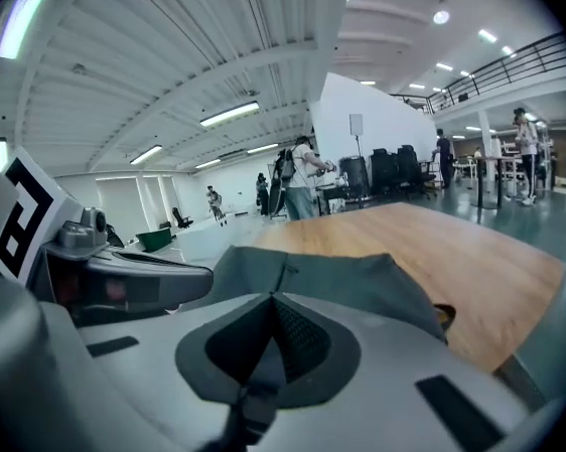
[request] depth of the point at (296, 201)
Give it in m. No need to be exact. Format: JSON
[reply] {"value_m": 1.8}
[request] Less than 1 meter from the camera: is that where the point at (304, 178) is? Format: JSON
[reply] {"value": false}
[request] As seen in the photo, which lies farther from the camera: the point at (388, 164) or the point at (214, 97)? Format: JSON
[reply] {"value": "point at (388, 164)"}
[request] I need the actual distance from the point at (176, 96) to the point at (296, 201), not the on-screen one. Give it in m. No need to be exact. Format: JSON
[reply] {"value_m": 2.4}
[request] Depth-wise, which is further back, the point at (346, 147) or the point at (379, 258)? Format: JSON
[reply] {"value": "point at (346, 147)"}
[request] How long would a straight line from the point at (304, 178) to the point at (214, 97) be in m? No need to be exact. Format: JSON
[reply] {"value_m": 2.4}
